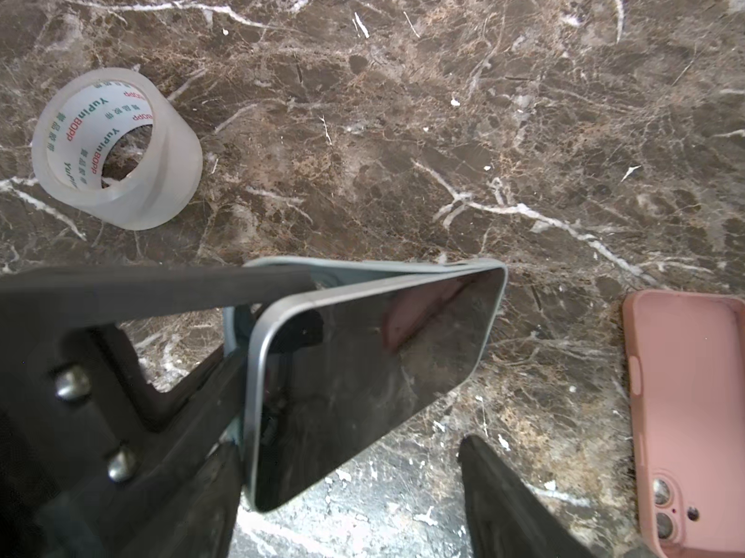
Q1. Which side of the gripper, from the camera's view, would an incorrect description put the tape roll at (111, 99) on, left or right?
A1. right

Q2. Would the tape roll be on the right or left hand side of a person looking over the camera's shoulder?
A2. left

